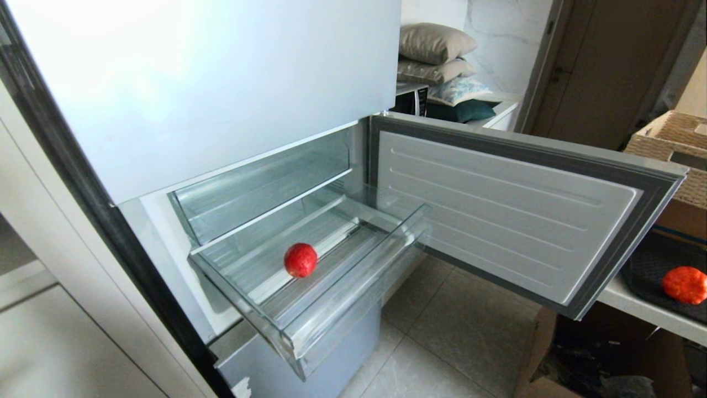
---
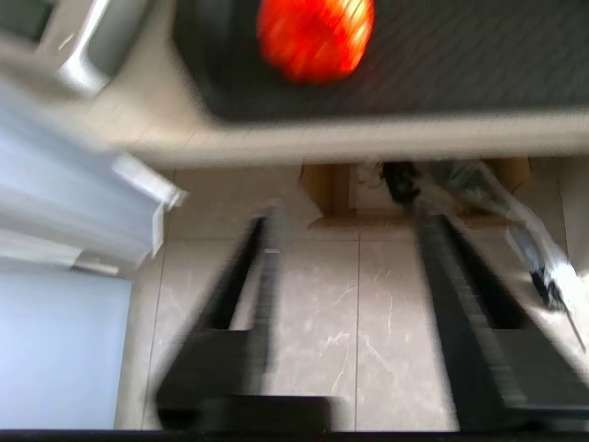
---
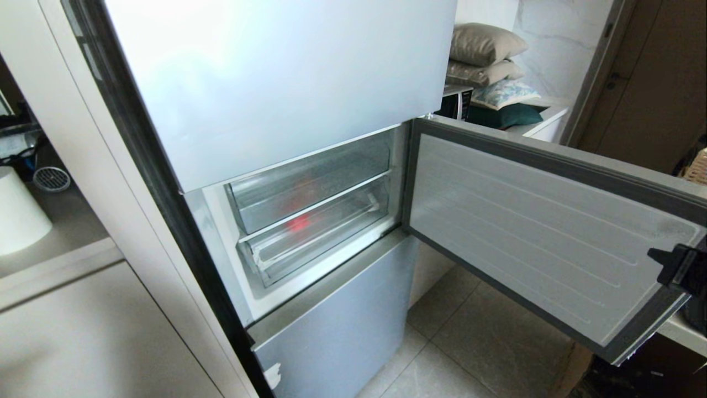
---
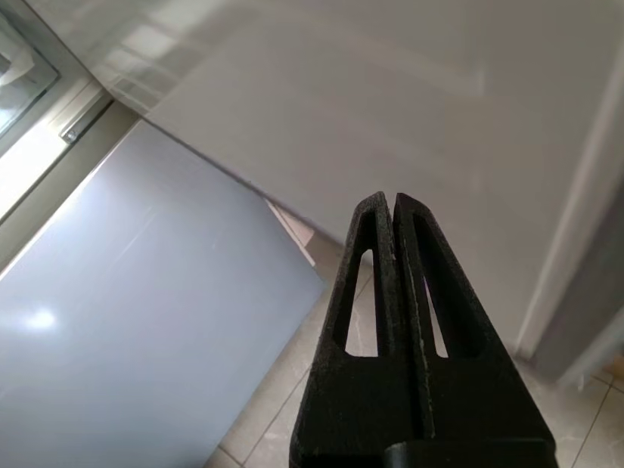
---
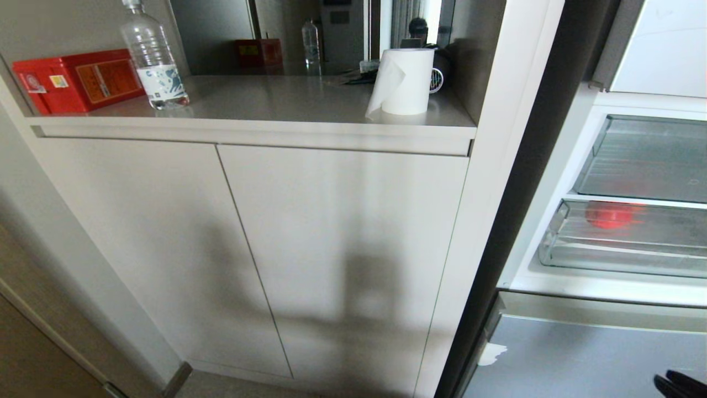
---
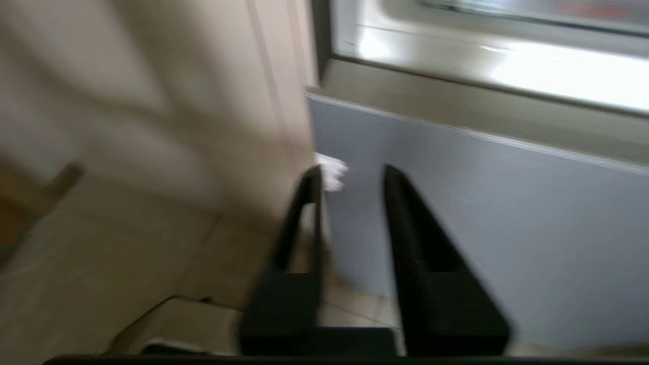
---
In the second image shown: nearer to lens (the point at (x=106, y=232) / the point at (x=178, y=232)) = the point at (x=106, y=232)
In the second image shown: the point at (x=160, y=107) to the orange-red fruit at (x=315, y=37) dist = 16.4 centimetres
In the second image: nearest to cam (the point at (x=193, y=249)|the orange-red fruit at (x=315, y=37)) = the orange-red fruit at (x=315, y=37)
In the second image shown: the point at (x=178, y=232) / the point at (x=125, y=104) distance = 91.9 centimetres
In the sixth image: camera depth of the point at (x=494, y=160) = 33.7 centimetres
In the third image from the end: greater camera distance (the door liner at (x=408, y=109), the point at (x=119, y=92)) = the point at (x=119, y=92)
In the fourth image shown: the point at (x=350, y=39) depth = 22.1 centimetres
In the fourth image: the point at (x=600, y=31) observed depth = 14.6 centimetres
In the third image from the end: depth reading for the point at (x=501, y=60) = 17.7 centimetres
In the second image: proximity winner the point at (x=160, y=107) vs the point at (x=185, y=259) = the point at (x=160, y=107)
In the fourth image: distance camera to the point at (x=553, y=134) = 19.1 centimetres
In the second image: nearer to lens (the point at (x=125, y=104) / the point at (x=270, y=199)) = the point at (x=125, y=104)
